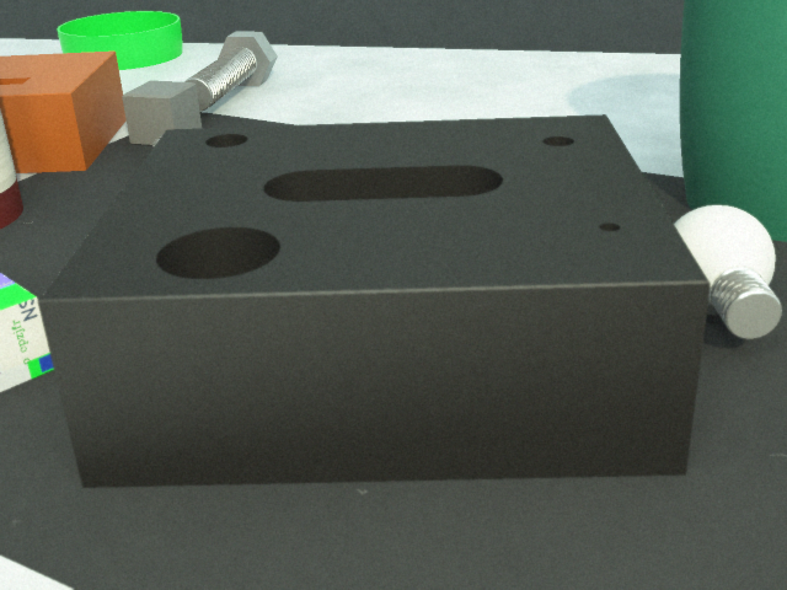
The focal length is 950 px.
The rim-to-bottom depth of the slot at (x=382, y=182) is 1 cm.
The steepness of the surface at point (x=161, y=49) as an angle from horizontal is 86 degrees.
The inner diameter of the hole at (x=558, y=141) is 1 cm.
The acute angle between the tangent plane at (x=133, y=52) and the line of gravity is 3 degrees.
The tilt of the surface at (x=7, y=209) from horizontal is 90 degrees.
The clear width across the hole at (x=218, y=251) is 3 cm.
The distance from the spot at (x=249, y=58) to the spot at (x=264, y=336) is 39 cm.
